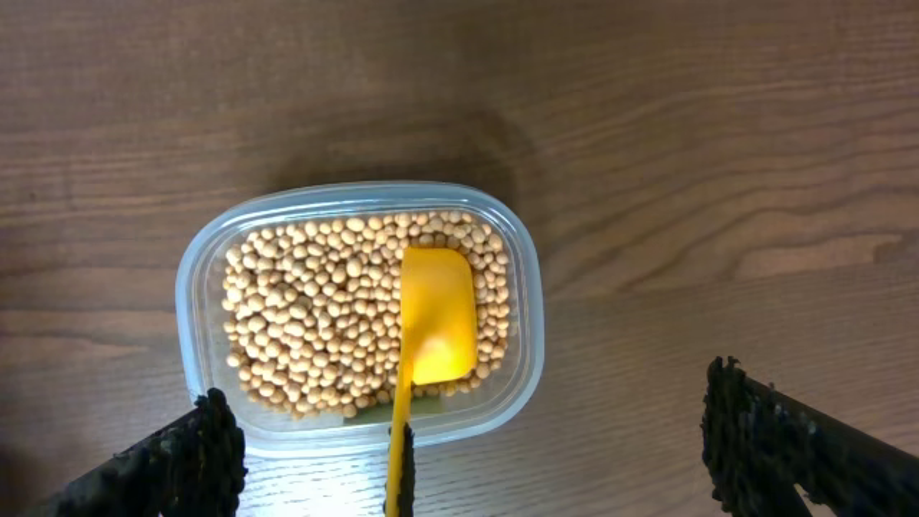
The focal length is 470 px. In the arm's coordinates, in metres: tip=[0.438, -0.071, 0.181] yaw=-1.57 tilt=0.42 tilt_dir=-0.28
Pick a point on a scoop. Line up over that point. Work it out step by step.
Scoop: pixel (438, 352)
Going straight down, the gripper lands at: (424, 329)
Offset right in the picture: about 0.007 m
Offset up in the picture: about -0.011 m
Picture right, in the arm's axes = (cos(yaw), sin(yaw)) = (cos(-1.57), sin(-1.57)) = (0.001, -1.000)
Picture up, in the arm's axes = (-sin(yaw), cos(yaw)) = (1.000, 0.001)
Move = offset right * picture right + offset up * picture up = 0.007 * (0.001, -1.000) + (-0.011) * (1.000, 0.001) = (-0.011, -0.007) m
Goal = tip + move = (0.438, -0.071) + (-0.011, -0.007) = (0.427, -0.078) m
Length of the move = sqrt((-0.011)^2 + (-0.007)^2) = 0.013 m
Lined up already (within 0.02 m)? 0.013 < 0.02, so yes
